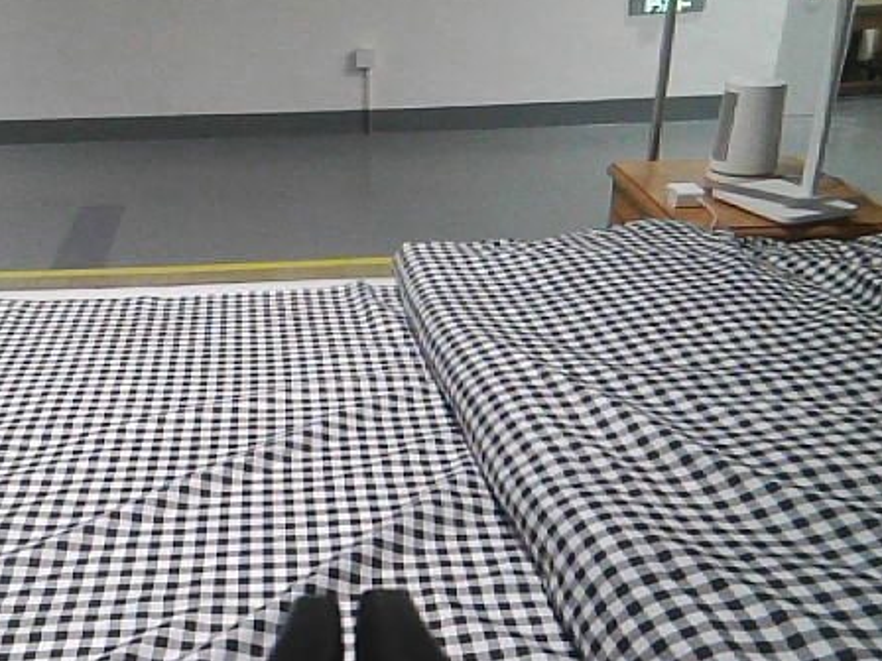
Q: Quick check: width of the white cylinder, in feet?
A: 0.4 feet
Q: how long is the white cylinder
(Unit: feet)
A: Roughly 0.6 feet.
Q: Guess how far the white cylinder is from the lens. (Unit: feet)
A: Roughly 6.2 feet.
